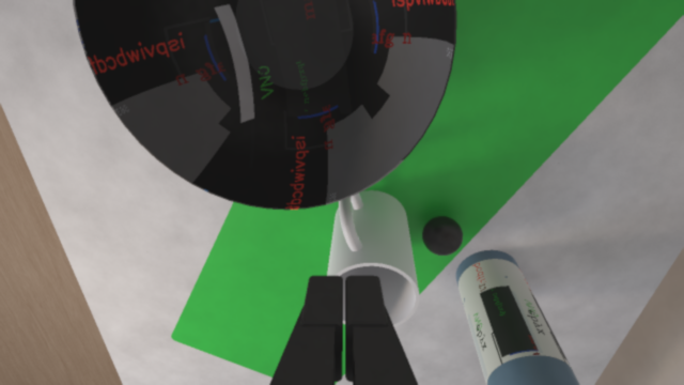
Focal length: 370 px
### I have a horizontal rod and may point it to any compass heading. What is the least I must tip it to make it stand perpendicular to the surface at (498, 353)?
0 degrees

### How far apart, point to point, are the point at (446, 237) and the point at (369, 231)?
3.4 inches

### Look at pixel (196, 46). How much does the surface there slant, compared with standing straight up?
42 degrees

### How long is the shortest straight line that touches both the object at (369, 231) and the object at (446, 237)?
0.5 inches

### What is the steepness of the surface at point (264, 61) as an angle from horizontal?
0 degrees

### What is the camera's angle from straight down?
31 degrees

